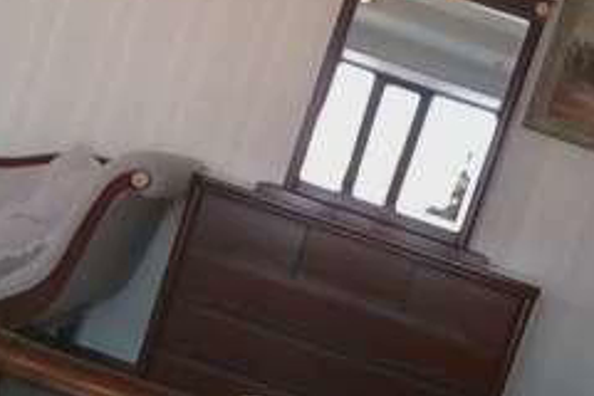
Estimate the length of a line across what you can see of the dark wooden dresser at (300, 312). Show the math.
True size ≈ 112.9 cm
Opposite edges: (169, 273), (505, 374)
Size in pixels = √((505 - 169)² + (374 - 273)²) = 351 px
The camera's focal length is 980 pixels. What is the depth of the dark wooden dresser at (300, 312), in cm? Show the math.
Depth = focal length × true size / size in pixels = 980 × 112.9 / 351 = 315.2 cm
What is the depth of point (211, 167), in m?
3.58
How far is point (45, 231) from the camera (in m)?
3.04
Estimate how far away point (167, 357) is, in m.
3.17
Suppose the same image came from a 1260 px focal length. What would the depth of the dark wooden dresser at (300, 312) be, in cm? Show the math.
Depth = focal length × true size / size in pixels = 1260 × 112.9 / 351 = 405.3 cm
